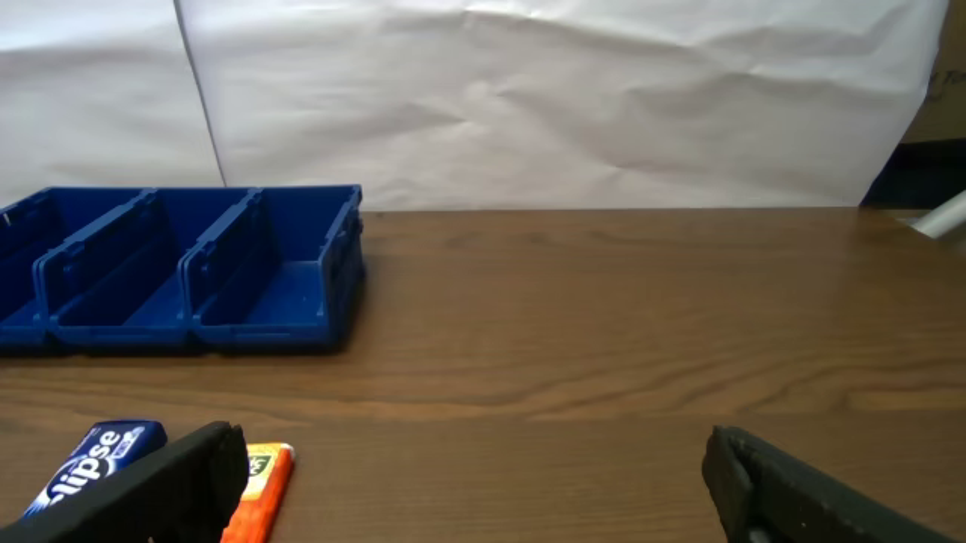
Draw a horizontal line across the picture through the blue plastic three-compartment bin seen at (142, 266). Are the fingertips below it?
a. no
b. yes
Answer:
b
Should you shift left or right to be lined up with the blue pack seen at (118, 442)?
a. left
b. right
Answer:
a
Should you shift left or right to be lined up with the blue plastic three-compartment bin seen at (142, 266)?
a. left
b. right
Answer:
a
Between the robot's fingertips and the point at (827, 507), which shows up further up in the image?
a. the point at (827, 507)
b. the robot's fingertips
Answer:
b
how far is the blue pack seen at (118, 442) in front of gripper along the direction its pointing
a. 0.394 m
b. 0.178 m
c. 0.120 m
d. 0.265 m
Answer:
c
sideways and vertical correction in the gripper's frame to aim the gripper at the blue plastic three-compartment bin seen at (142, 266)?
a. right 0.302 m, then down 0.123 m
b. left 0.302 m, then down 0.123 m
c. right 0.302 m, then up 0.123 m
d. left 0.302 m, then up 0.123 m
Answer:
b
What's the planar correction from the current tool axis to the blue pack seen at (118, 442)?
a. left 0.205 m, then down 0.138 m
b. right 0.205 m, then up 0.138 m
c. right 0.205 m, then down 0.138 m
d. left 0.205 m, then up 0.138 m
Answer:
a
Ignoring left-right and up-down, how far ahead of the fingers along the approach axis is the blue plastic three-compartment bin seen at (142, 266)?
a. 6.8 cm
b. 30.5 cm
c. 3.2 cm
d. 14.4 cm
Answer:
b
